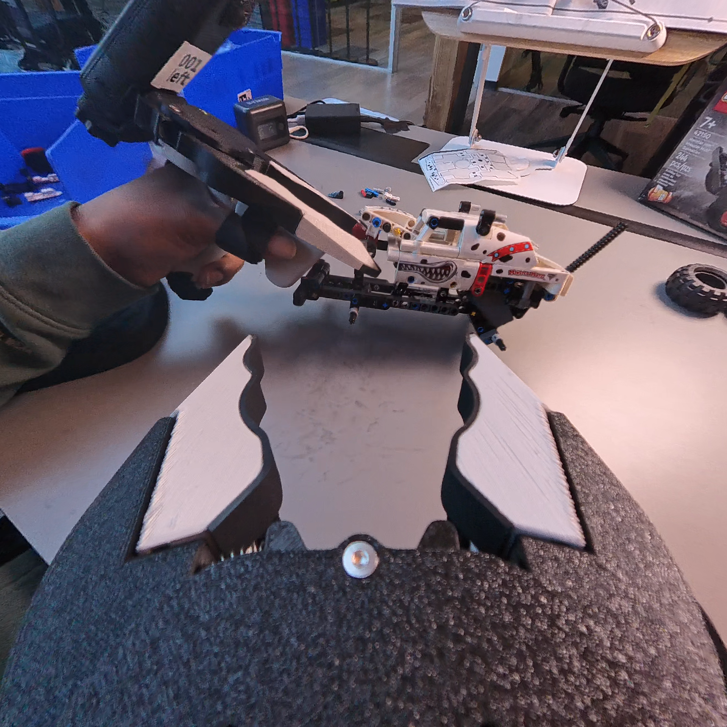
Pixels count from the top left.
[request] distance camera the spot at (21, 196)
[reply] Approx. 424 mm.
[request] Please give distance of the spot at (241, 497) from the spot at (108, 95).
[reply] Approx. 232 mm.
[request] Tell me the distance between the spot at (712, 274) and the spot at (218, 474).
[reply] Approx. 466 mm.
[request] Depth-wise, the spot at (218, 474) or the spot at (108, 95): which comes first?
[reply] The spot at (218, 474).
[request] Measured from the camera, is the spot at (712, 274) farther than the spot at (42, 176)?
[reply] Nope.
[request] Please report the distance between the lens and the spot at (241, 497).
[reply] Approx. 65 mm.
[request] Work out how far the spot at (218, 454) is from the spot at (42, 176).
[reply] Approx. 642 mm.
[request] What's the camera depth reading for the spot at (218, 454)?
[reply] Approx. 75 mm.
